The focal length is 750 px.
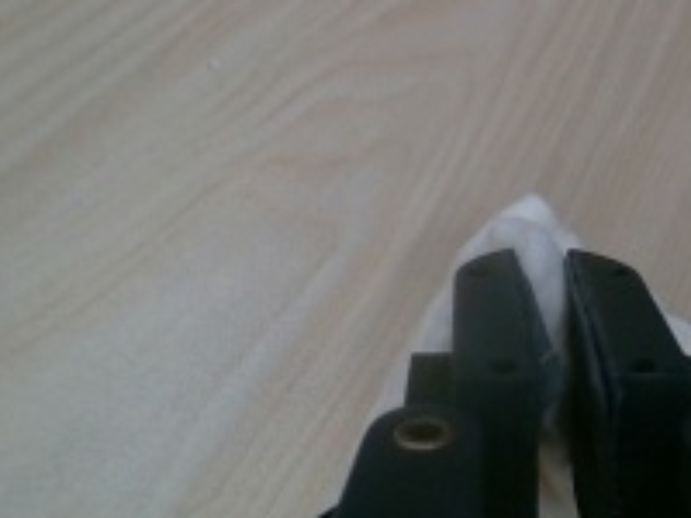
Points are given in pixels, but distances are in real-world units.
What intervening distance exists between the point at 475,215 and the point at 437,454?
0.114 metres

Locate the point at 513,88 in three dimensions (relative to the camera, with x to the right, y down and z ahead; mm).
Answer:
(45, -46, 198)

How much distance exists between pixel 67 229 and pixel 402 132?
0.251 ft

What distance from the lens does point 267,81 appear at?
0.599 ft

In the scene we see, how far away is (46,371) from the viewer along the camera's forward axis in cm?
14.2

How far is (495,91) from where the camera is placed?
196 mm

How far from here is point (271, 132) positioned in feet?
0.576

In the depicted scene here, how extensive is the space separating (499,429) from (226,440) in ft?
0.253

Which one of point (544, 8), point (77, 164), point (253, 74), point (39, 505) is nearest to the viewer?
point (39, 505)

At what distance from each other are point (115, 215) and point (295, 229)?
0.116ft

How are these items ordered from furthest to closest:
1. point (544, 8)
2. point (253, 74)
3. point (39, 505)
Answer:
point (544, 8)
point (253, 74)
point (39, 505)

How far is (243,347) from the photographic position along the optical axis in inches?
5.91

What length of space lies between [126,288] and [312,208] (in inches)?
1.63

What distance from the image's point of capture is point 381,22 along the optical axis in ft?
0.656

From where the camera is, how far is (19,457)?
0.134 metres

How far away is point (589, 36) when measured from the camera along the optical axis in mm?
214

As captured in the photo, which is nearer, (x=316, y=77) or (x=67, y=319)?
(x=67, y=319)

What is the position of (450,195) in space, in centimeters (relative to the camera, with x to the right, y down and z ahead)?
(2.5, -1.5, 17.7)

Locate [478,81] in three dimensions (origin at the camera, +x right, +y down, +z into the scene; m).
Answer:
(0.036, -0.047, 0.197)

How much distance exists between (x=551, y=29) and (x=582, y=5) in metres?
0.018

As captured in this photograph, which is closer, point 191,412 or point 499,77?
point 191,412

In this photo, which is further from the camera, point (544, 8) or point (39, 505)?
point (544, 8)

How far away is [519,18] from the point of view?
212 mm
